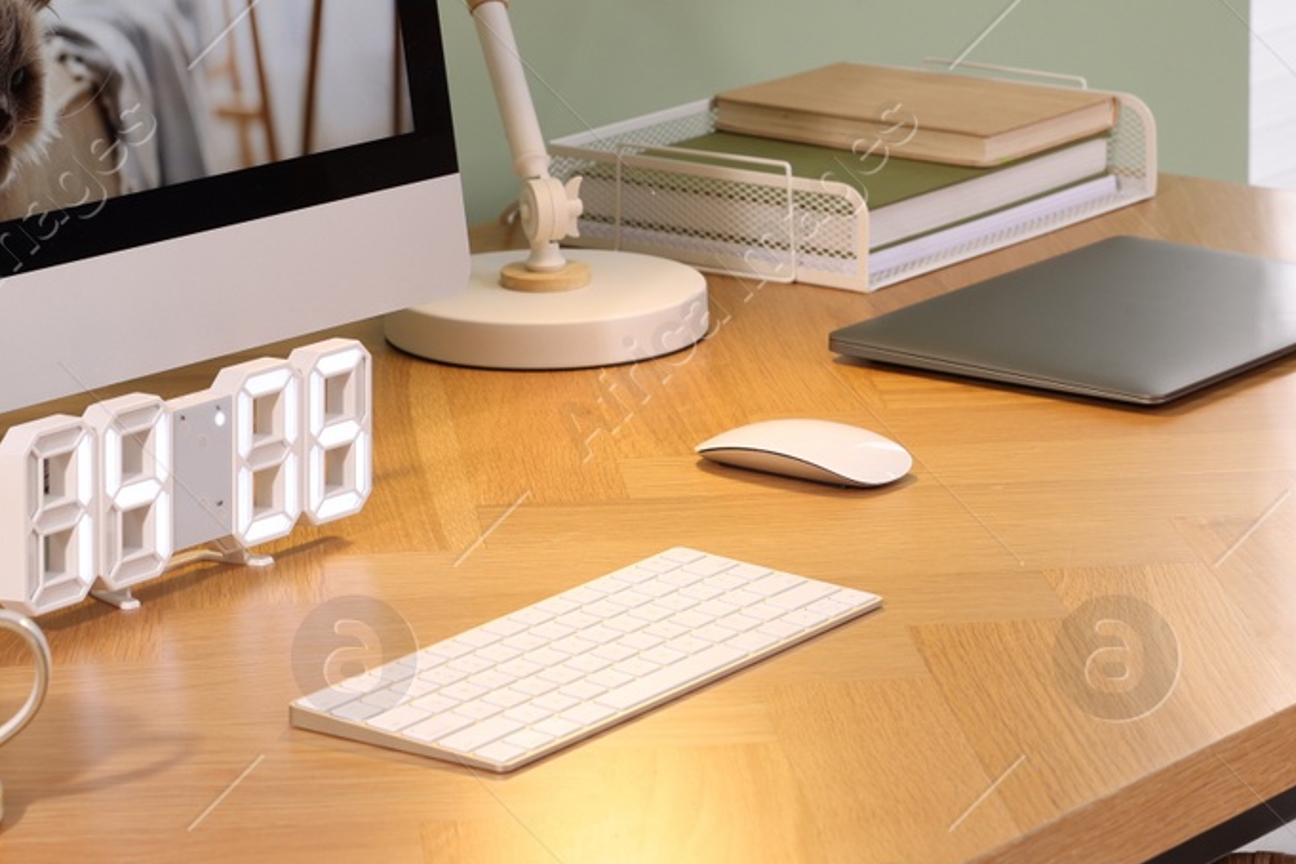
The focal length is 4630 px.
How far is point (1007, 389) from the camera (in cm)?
278.0
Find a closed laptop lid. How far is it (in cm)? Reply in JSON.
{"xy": [1125, 318], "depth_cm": 285.9}
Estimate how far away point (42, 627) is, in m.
2.426
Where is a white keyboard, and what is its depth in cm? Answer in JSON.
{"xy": [579, 659], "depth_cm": 234.3}
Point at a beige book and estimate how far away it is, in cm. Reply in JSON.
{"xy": [914, 115], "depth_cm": 312.0}
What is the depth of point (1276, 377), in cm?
278.3
